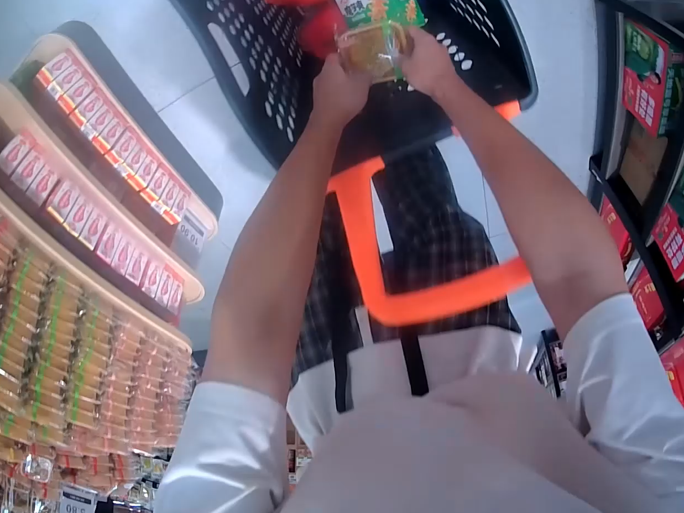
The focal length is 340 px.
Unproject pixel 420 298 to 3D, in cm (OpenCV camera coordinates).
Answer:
(8.5, 4.7, 36.7)

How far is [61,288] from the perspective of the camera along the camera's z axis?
57.6 cm

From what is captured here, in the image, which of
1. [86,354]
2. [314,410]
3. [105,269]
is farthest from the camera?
[105,269]

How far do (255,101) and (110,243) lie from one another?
23.45 inches

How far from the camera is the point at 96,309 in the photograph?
65.9cm

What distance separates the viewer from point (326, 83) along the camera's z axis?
1.253 feet

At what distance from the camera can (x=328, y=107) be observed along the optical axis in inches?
14.08

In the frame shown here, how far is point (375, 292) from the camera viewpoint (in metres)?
0.395

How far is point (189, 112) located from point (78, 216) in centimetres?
53.1

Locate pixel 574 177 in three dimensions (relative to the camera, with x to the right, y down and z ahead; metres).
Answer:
(1.042, -0.341, 1.242)

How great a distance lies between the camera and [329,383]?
479 millimetres

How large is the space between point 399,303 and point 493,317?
0.562 ft

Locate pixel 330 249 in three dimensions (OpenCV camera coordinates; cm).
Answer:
(-2.0, -1.2, 60.0)

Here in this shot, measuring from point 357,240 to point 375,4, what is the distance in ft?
1.357

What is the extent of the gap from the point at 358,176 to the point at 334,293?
0.192 m

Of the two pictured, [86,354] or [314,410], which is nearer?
[314,410]

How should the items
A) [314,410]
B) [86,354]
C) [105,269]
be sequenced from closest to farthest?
[314,410], [86,354], [105,269]

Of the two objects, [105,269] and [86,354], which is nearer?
[86,354]

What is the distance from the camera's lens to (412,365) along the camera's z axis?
41.4 cm

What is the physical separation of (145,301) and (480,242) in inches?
33.10

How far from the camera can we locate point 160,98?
929 millimetres

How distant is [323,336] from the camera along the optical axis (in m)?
0.538
